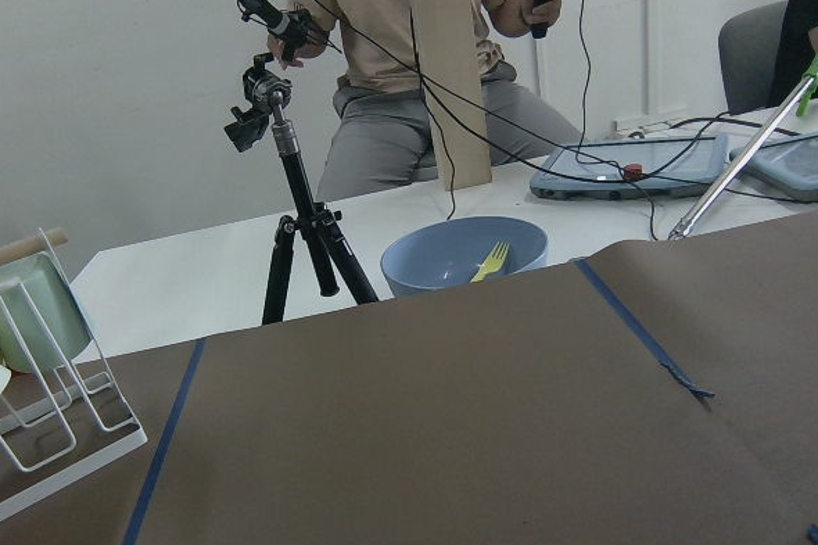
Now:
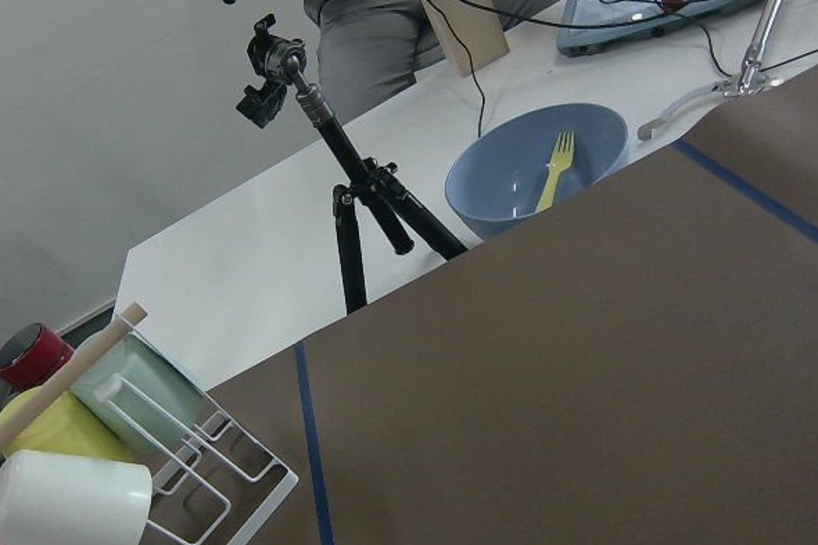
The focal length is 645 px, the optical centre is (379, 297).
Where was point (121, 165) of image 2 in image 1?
[129, 192]
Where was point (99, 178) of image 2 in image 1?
[105, 197]
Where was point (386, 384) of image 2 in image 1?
[260, 383]
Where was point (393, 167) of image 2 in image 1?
[338, 214]
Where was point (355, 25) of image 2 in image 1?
[372, 126]
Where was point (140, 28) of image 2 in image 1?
[191, 80]
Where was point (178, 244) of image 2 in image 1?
[144, 257]
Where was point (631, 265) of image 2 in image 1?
[502, 339]
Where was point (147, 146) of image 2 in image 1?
[160, 183]
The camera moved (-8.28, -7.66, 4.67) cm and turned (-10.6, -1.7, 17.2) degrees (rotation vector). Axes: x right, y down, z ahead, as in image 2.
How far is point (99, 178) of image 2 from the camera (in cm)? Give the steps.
Same point in image 1: (105, 197)
Lens distortion: small
With the camera's turn undone = (105, 197) rotated by (10.6, 1.7, -17.2) degrees = (83, 160)
Shift in y = 160 - 178 = -18 px
Pixels from centre = 160 - 297 = -137 px
Depth = (focal length * move down - pixels from centre * move ahead) / shift = (645 * (-7.66) - (-137) * 4.67) / (-18) = (-4940.7 - (-639.79)) / (-18) = -4300.91 / (-18) = 238.9 cm
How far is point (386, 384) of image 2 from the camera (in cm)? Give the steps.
Same point in image 1: (260, 383)
Lens distortion: small
With the camera's turn undone = (260, 383) rotated by (10.6, 1.7, -17.2) degrees = (293, 293)
Shift in x = 293 - 386 = -93 px
Pixels from centre = 293 - 379 = -86 px
Depth = (focal length * move right - pixels from centre * move ahead) / shift = (645 * (-8.28) - (-86) * 4.67) / (-93) = (-5340.6 - (-401.62)) / (-93) = -4938.98 / (-93) = 53.1 cm
